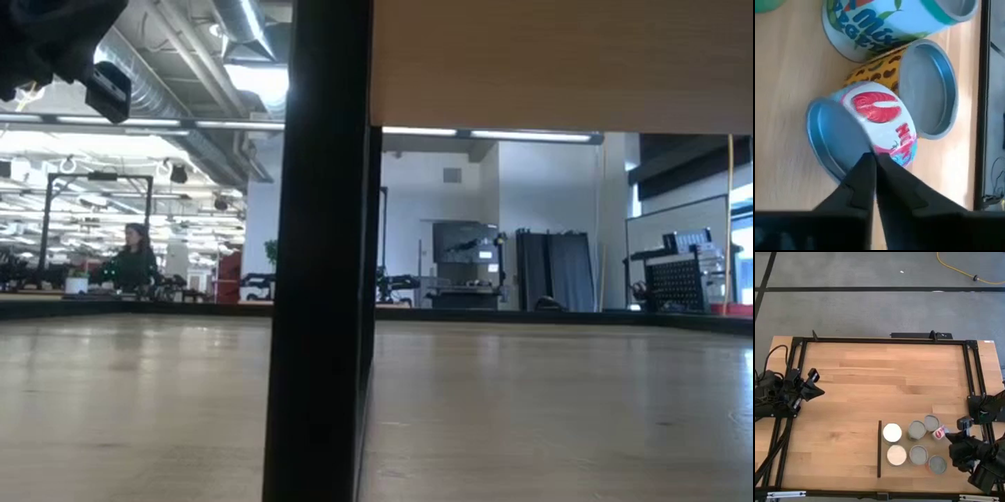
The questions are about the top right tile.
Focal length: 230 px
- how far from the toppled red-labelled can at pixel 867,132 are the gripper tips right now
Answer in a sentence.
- The toppled red-labelled can at pixel 867,132 is located 19 millimetres from the end effector's fingertips.
